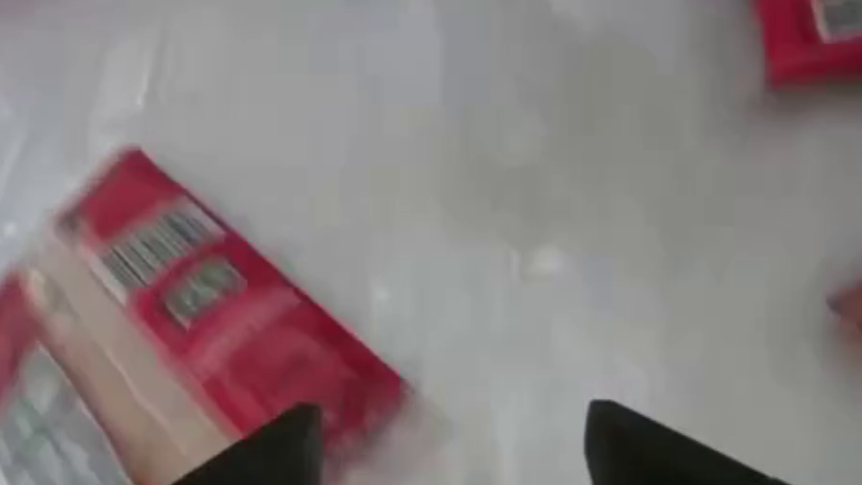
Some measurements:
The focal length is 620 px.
I need to move sideways to line up with the red popcorn bag at x=845, y=29, and the move is 87 millimetres right.
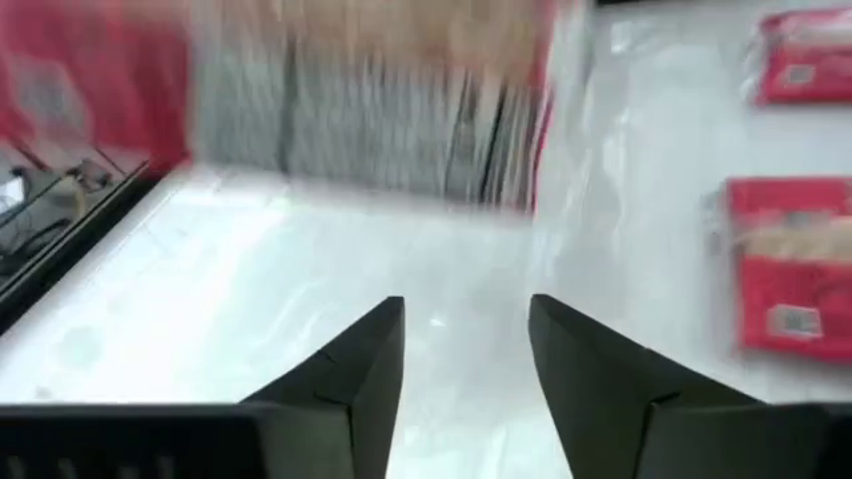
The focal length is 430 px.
I need to move sideways to line up with the red popcorn bag at x=791, y=213, and the move is 155 millimetres right.
